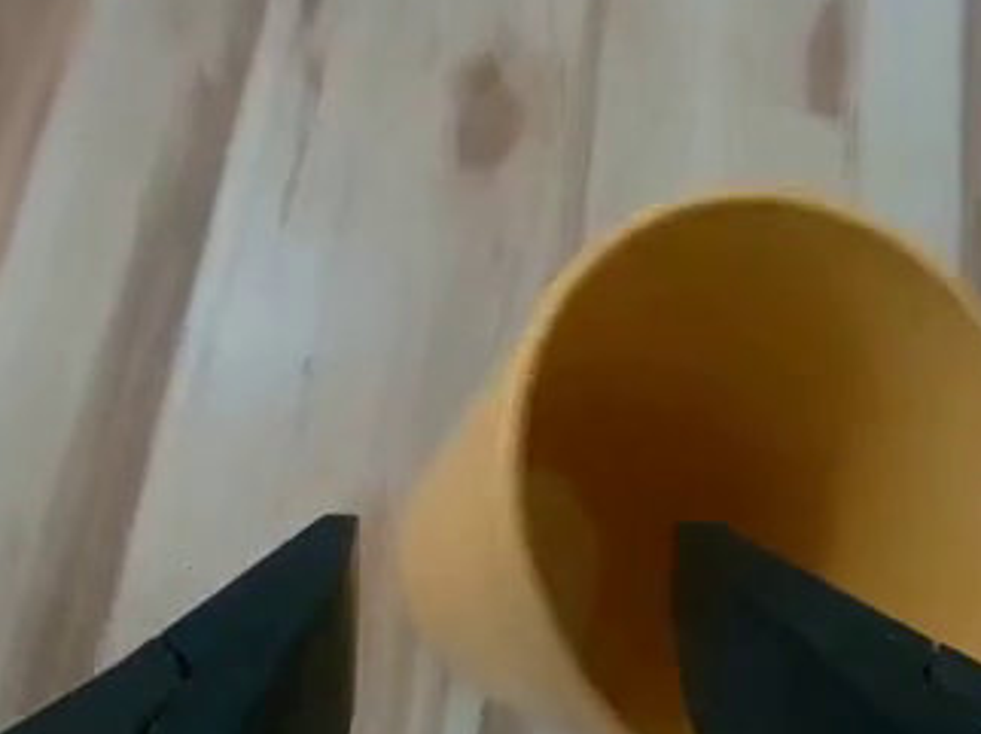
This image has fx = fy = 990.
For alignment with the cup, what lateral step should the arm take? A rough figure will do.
Right: 0.05 meters.
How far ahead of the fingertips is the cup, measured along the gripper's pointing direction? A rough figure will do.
About 0.07 meters.
